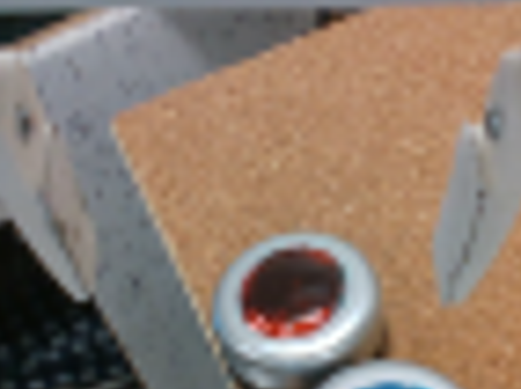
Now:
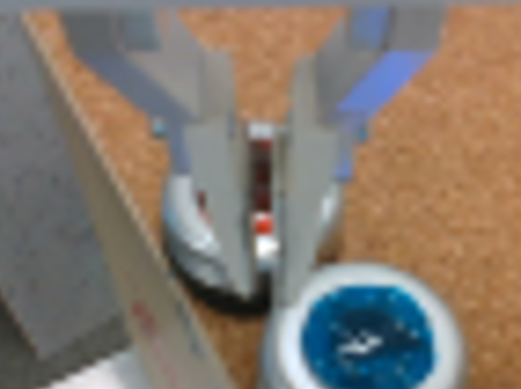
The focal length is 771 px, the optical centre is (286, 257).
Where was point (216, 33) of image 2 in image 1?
[288, 156]
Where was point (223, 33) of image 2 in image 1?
[295, 155]
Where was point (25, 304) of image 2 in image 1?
out of view
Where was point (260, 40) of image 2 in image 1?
[328, 160]
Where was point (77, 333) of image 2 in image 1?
out of view
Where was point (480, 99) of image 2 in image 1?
out of view
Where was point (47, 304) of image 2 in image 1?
out of view
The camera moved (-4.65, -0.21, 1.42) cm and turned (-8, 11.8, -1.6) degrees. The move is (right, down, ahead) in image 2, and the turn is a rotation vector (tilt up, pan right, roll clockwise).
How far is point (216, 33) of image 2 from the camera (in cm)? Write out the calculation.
In image 1: (288, 156)
Lens distortion: small
Without the rotation = (288, 156) rotated by (8, -11.8, 1.6) degrees = (129, 38)
Disparity in x = 129 - 216 = -87 px
Pixels from centre = 129 - 286 = -157 px
Depth = (focal length * move right - pixels from centre * move ahead) / disparity = (771 * (-4.65) - (-157) * 1.42) / (-87) = (-3585.15 - (-222.94)) / (-87) = -3362.21 / (-87) = 38.6 cm
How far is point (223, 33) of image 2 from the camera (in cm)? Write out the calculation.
In image 1: (295, 155)
Lens distortion: small
Without the rotation = (295, 155) rotated by (8, -11.8, 1.6) degrees = (137, 37)
Disparity in x = 137 - 223 = -86 px
Pixels from centre = 137 - 286 = -149 px
Depth = (focal length * move right - pixels from centre * move ahead) / disparity = (771 * (-4.65) - (-149) * 1.42) / (-86) = (-3585.15 - (-211.58)) / (-86) = -3373.57 / (-86) = 39.2 cm
